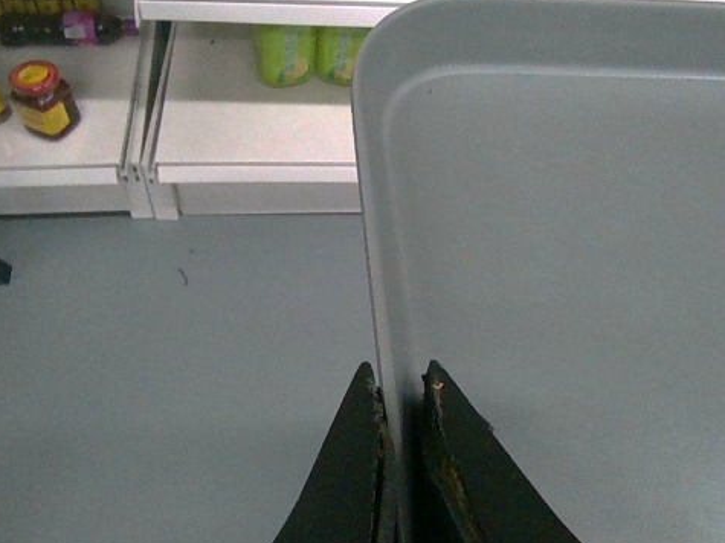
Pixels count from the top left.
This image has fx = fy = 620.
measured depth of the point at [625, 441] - 11 cm
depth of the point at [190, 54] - 110 cm
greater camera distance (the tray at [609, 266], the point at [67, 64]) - the point at [67, 64]
